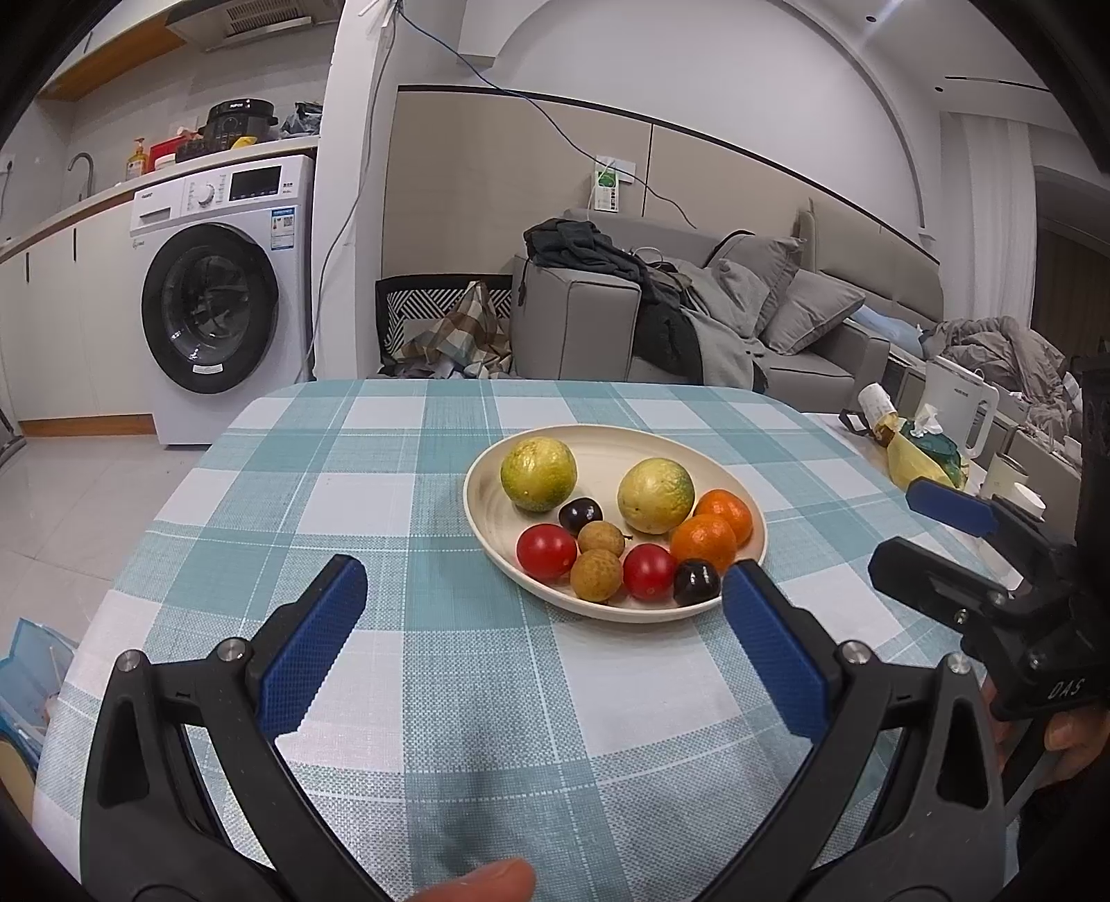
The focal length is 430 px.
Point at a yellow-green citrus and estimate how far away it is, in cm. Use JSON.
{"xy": [538, 474], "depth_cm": 25.4}
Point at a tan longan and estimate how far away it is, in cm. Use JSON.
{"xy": [602, 538], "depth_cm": 22.7}
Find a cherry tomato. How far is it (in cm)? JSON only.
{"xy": [547, 552], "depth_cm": 21.5}
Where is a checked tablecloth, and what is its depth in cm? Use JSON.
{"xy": [389, 500], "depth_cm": 28.0}
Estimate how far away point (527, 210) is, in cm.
146.5
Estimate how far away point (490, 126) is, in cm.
128.0
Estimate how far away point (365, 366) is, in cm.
126.0
